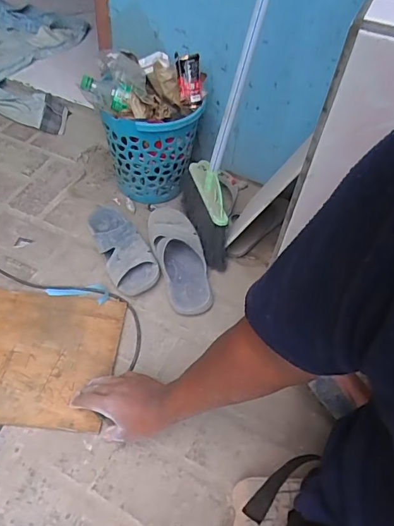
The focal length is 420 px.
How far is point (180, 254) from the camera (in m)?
0.865
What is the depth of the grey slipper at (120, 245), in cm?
93.9
